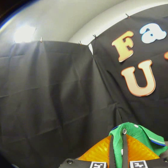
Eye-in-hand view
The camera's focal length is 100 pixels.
depth reading for the point at 121,94: 0.965 m
camera-to-point at 94,35 distance: 1.291 m
viewer distance to the point at 84,127: 0.778 m
